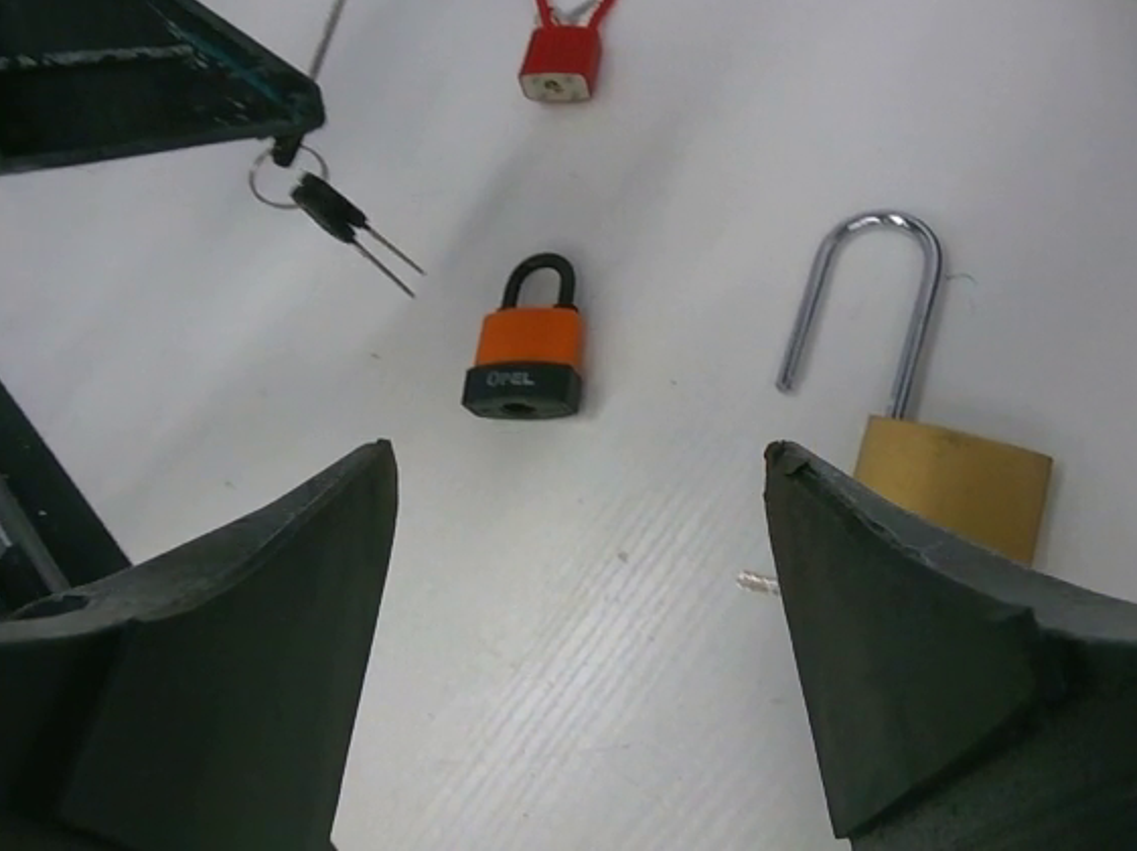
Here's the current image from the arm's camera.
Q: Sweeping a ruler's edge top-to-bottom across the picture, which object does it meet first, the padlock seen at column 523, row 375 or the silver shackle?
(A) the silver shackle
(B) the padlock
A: (A) the silver shackle
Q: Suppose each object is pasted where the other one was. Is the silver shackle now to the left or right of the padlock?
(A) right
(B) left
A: (B) left
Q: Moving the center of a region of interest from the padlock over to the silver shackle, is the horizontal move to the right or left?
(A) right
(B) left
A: (A) right
